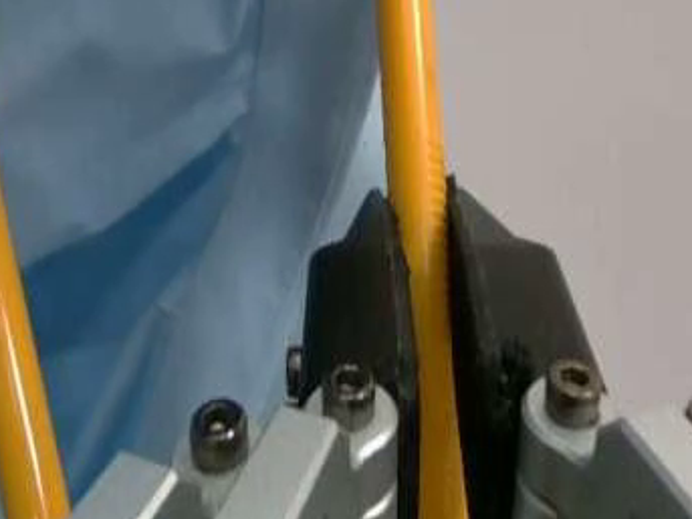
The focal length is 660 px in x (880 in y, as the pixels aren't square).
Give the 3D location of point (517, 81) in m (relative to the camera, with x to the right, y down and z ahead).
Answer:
(0.136, -0.106, 0.514)

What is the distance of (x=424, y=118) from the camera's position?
0.420ft

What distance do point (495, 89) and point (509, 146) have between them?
0.04 metres

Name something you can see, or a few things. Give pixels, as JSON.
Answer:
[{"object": "hanger", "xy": [400, 59]}]

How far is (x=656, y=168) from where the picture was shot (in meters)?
0.51

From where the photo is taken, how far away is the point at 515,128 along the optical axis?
51.9cm

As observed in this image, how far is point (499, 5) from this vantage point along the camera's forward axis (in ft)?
1.67

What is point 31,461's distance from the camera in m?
0.13

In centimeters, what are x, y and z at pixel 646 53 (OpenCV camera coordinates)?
(23.3, -11.9, 49.8)

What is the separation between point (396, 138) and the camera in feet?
0.42

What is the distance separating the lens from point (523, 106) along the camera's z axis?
0.52 m

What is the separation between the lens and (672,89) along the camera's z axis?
497 mm
